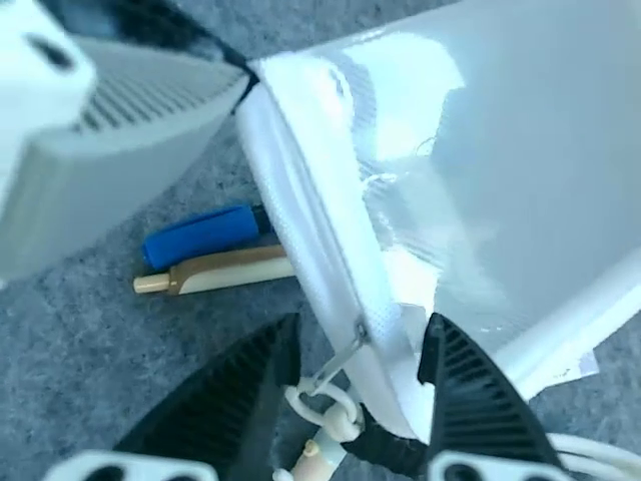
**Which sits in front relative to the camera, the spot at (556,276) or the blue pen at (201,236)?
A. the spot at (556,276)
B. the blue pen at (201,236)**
B

